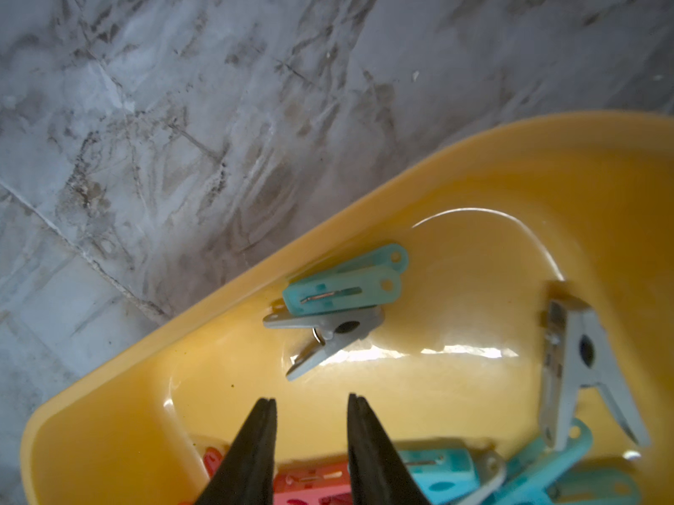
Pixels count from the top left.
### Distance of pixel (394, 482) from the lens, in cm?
6.2 centimeters

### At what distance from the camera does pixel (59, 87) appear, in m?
0.144 meters

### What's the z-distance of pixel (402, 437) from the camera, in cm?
14.2 centimeters

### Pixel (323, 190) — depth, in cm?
12.9 centimeters

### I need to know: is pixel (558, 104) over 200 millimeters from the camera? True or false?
false

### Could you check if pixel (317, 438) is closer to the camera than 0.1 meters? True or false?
false

